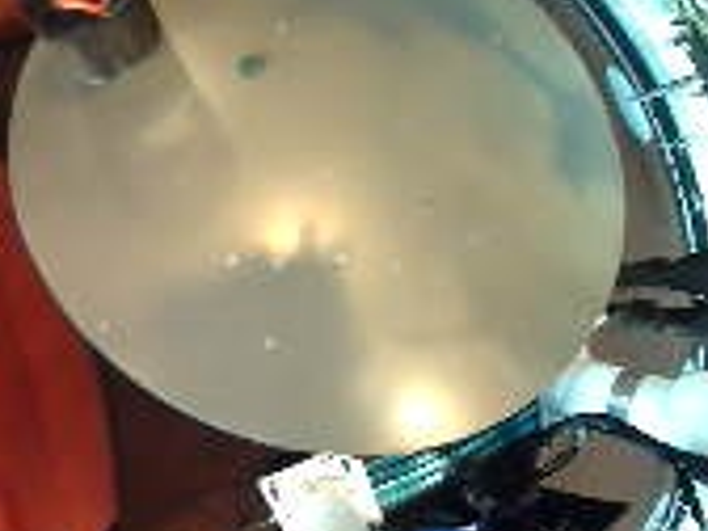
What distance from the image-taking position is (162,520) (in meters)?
0.770

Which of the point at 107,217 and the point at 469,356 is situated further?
the point at 469,356

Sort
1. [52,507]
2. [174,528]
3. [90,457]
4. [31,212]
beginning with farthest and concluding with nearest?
[174,528], [90,457], [52,507], [31,212]

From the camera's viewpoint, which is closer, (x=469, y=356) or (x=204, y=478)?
(x=469, y=356)

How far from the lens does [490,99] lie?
0.399 metres

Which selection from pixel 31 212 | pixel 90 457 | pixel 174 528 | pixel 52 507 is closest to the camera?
pixel 31 212

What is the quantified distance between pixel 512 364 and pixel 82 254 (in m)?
0.504

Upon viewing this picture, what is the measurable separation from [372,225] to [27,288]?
89.3cm

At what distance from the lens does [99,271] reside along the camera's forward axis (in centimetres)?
25.2

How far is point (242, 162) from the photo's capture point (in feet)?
0.990

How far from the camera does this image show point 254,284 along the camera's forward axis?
295mm

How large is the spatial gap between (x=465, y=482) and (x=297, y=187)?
47.8 centimetres

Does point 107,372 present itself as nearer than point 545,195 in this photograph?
No

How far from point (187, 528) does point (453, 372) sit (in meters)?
1.202

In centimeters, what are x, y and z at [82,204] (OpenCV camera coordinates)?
(-27.0, -8.1, 25.2)

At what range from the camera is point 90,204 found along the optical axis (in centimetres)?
25.5

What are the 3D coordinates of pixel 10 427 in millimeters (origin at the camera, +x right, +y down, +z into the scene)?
(-712, 306, 342)

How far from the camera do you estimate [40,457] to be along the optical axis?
0.396 m

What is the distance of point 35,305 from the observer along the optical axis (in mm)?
566

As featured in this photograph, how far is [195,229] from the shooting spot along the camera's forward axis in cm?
28.3

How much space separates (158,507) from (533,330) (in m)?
1.285

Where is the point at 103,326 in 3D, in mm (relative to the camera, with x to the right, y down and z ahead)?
(-249, 51, 248)

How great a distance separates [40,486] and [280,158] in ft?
2.812
